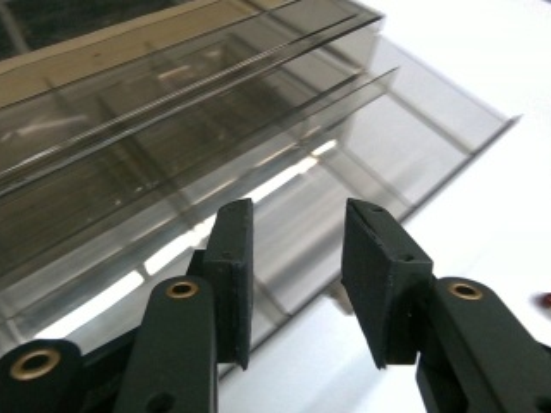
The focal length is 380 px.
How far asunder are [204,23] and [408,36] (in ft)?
0.79

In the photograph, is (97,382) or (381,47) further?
(381,47)

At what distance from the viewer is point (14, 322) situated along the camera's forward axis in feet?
0.64

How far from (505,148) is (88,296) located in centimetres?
32.8

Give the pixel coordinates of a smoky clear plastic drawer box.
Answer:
(100, 129)

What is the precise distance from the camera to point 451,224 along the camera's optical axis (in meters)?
0.26

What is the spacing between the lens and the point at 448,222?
0.855 feet

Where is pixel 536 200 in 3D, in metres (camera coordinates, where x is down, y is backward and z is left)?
(-0.004, -0.280, -0.193)

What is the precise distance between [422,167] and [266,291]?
160 mm

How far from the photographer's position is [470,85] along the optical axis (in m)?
0.36

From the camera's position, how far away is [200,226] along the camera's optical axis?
23.8cm

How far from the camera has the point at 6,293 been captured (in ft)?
0.66

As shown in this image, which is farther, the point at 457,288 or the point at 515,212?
the point at 515,212

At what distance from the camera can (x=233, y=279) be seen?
0.08 metres

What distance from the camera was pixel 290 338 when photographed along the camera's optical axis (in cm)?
20.4

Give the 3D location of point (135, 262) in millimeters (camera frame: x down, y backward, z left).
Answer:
(33, -220, 83)

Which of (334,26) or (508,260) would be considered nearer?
(334,26)

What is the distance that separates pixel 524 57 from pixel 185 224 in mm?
399
